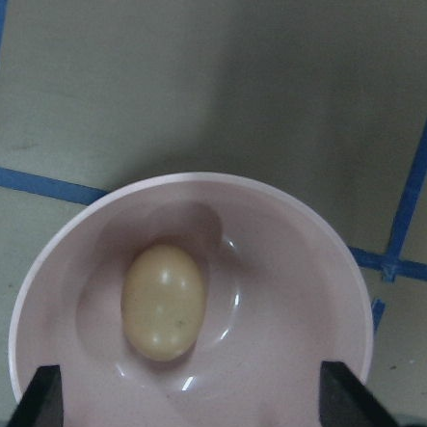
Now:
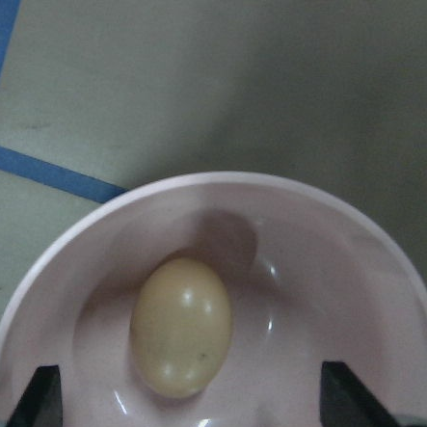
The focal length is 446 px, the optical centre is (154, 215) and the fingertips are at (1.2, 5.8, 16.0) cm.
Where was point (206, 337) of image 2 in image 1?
[183, 307]
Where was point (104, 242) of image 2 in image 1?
[92, 237]
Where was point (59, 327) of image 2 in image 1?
[62, 312]
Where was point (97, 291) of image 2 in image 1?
[92, 278]
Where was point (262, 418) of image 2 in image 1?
[240, 372]
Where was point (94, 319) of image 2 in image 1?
[92, 302]
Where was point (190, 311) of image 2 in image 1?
[168, 288]
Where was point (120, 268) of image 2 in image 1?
[109, 257]
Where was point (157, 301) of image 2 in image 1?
[140, 282]
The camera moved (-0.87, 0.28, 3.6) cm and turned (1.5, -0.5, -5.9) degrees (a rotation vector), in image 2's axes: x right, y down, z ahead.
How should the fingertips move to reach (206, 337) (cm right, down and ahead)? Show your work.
Match in image 1: (183, 307)
Lens distortion: small
With the camera's turn undone = (183, 307) rotated by (-1.5, 0.5, 5.9) degrees = (177, 322)
Parallax in x = 177 - 206 = -29 px
Pixels from centre = 177 - 154 = 23 px
Depth = (focal length * move right - pixels from centre * move ahead) / parallax = (446 * (-0.87) - 23 * 3.6) / (-29) = (-388.02 - 82.8) / (-29) = -470.82 / (-29) = 16.2 cm
Right of the camera = (x - centre x) * depth / focal length = (206 - 154) * 16.2 / 446 = 1.9 cm
Down from the camera = (y - centre y) * depth / focal length = (337 - 215) * 16.2 / 446 = 4.4 cm
From the fingertips = (right, down, depth) - fingertips = (1.9, 4.4, 16.2) - (1.2, 5.8, 16.0) = (0.7, -1.4, 0.2) cm
Is that point where the fingertips would close? maybe
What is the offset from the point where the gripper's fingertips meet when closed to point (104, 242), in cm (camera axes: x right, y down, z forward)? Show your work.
Match in image 1: (92, 237)
Lens distortion: small, but the shift is too small to rely on once the turn is undone
Estimated depth ≈ 16.8 cm
Right of the camera = (x - centre x) * depth / focal length = (104 - 154) * 16.8 / 446 = -1.9 cm
Down from the camera = (y - centre y) * depth / focal length = (242 - 215) * 16.8 / 446 = 1.0 cm
From the fingertips = (right, down, depth) - fingertips = (-1.9, 1.0, 16.8) - (1.2, 5.8, 16.0) = (-3.1, -4.8, 0.8) cm
Is that point where the fingertips would close? no
